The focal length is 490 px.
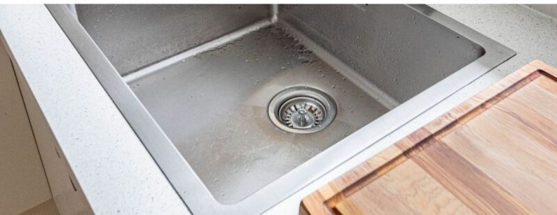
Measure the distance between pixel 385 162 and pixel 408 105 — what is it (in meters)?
0.16

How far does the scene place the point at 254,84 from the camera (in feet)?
3.36

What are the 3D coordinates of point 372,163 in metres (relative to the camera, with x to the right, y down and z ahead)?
(0.10, 0.06, 0.50)

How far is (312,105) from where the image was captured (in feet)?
3.28

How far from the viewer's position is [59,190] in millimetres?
965

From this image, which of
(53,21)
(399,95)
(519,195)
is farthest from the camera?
(399,95)

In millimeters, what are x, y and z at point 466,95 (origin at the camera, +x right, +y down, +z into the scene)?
(250, -15, 644)

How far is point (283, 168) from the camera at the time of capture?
864 mm

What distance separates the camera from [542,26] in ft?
2.72

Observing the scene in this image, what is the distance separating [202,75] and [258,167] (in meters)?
0.28

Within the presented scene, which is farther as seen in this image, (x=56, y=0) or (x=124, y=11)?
(x=124, y=11)

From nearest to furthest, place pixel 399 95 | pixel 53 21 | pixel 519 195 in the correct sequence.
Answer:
pixel 519 195
pixel 53 21
pixel 399 95

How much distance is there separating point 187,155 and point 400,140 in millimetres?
470

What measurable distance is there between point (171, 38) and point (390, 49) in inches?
18.5

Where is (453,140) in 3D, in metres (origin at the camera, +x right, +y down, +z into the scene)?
(0.19, 0.04, 0.53)

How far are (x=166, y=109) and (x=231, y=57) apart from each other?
0.20 m

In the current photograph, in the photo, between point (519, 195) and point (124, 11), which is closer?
point (519, 195)

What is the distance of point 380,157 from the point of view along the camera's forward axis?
50cm

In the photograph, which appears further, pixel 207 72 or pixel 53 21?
pixel 207 72

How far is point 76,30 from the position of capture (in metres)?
0.76

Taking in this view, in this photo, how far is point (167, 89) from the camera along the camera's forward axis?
1015 millimetres

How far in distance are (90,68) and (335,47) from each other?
528mm

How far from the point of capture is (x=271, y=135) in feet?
3.05
